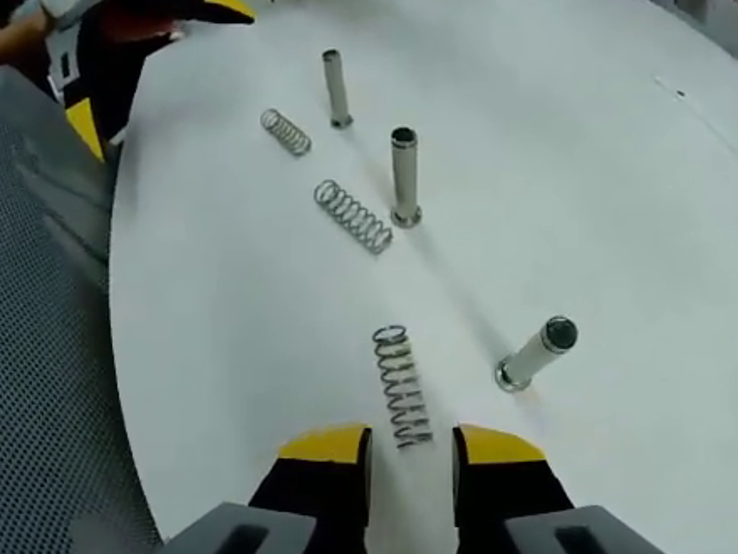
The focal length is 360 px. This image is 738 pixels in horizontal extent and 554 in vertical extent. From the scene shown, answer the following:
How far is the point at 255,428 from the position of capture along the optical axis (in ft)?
0.465

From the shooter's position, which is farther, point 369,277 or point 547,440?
point 369,277

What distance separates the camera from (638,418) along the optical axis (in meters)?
0.119

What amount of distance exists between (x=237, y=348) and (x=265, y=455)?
0.175 ft

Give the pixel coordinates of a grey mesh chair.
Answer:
(0, 366)

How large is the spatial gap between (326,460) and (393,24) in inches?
16.69

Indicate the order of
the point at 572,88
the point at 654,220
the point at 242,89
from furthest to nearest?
1. the point at 242,89
2. the point at 572,88
3. the point at 654,220

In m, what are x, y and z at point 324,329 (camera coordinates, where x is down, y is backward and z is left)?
(0.024, -0.162, 0.021)

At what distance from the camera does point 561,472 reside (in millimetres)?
115

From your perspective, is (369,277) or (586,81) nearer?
(369,277)

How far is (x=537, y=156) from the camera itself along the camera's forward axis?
0.204 metres

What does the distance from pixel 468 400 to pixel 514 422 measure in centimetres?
2.2

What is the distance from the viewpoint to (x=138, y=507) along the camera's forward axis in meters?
0.135

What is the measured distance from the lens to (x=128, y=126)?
11.92 inches

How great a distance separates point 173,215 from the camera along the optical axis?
8.46 inches

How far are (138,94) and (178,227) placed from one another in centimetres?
30.3

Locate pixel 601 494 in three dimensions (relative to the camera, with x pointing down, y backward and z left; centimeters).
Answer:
(9.4, -10.6, -9.6)

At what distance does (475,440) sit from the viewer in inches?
3.61
